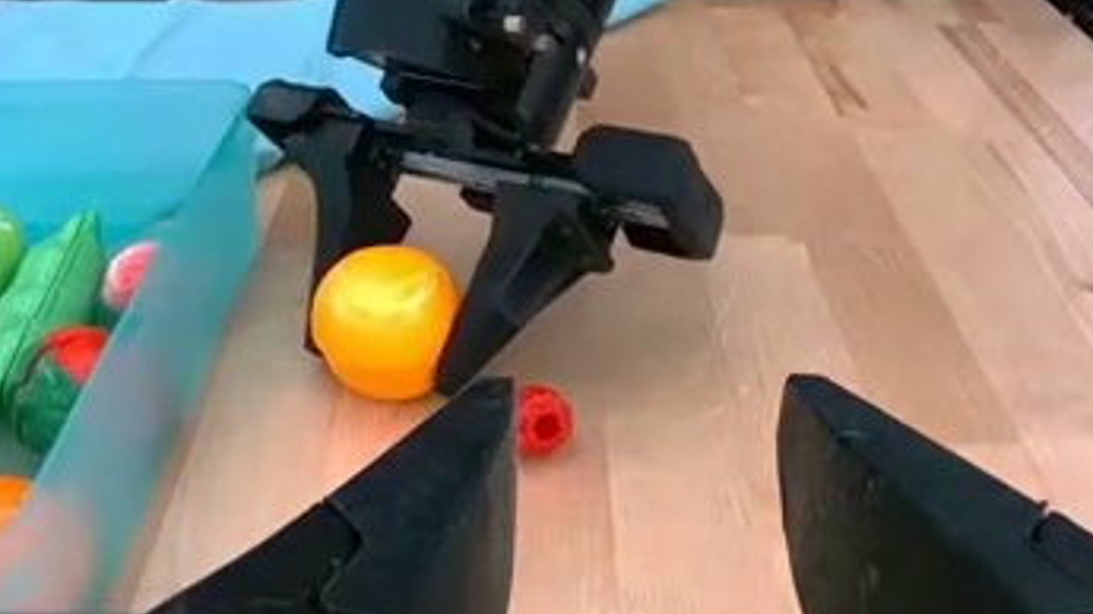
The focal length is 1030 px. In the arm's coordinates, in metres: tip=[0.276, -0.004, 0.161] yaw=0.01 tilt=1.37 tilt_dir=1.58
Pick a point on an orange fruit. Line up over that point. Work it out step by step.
Orange fruit: pixel (384, 324)
Spot straight below the gripper: below the image
Offset right in the image ≈ -0.069 m
Offset up in the image ≈ 0.195 m
Image right, in the arm's axes = (cos(yaw), sin(yaw)) = (cos(0.01), sin(0.01)) = (1.000, 0.010)
Image up, in the arm's axes = (-sin(yaw), cos(yaw)) = (-0.010, 1.000)
Move = offset right · image right + offset up · image up = -0.069 · (1.000, 0.010) + 0.195 · (-0.010, 1.000) = (-0.071, 0.194) m
Goal = tip + move = (0.276, -0.004) + (-0.071, 0.194) = (0.205, 0.190) m
Length of the move = √((-0.071)² + 0.194²) = 0.207 m
Already lined up (within 0.02 m)? 0.207 ≥ 0.02, so no
